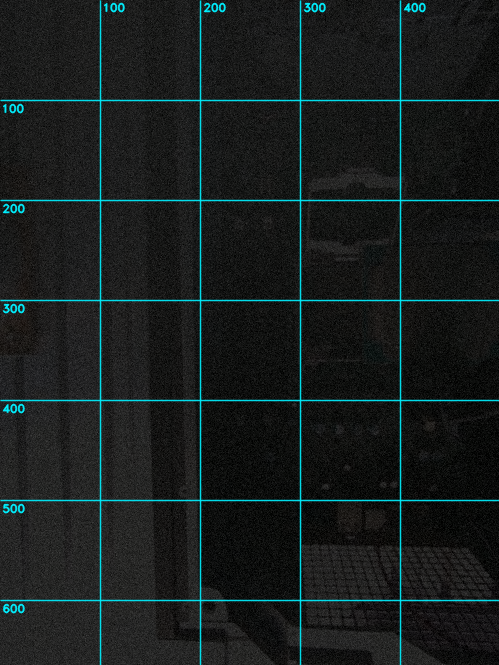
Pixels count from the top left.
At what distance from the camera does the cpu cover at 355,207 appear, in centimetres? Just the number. 30.5
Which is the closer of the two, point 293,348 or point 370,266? point 370,266
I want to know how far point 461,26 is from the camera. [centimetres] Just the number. 30.0
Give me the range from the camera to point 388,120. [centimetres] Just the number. 29.6
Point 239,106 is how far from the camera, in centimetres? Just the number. 32.5
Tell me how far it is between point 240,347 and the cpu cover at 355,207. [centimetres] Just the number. 13.5
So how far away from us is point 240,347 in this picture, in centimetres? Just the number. 31.4
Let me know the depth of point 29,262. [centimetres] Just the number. 33.7
